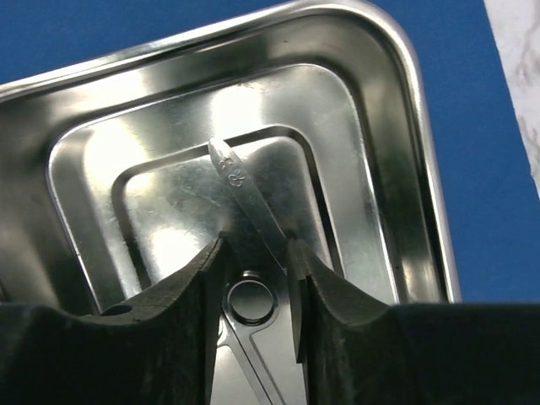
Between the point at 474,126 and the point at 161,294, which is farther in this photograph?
the point at 474,126

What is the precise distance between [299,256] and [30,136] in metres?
0.113

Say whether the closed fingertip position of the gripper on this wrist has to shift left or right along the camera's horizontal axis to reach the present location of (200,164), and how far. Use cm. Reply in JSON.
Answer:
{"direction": "left", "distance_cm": 2.5}

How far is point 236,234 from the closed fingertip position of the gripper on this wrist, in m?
0.011

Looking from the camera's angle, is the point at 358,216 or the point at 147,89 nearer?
the point at 147,89

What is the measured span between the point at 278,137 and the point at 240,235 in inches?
1.90

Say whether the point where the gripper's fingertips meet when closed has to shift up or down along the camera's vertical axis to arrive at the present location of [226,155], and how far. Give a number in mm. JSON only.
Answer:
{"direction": "up", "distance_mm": 40}

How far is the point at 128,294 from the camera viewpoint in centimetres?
15.7

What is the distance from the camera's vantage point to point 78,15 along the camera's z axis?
0.136 meters

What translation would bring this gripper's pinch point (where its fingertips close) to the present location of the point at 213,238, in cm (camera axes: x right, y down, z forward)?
(-2.0, -0.2, 0.5)

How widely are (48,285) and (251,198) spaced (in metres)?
0.092

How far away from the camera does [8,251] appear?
12.0 cm

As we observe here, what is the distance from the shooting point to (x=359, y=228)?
0.156 m

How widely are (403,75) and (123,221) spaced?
0.129 m

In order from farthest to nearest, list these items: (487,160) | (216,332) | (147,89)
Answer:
(487,160) → (147,89) → (216,332)

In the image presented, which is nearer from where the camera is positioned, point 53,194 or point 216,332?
point 216,332

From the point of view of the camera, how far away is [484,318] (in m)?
0.033

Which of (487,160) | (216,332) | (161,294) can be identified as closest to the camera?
(161,294)

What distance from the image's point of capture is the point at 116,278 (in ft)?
0.511

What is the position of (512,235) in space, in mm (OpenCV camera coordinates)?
(115, 15, 157)

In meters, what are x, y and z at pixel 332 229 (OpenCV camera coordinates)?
(0.029, 0.012, 0.155)

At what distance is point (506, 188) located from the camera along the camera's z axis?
15.3cm

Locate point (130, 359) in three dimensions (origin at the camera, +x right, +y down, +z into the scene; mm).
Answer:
(-21, 23, 50)

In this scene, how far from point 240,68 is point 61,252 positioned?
0.369ft

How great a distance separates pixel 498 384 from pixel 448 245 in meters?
0.094

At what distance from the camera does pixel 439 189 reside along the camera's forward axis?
0.111 m

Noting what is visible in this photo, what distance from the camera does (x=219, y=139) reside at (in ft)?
0.482
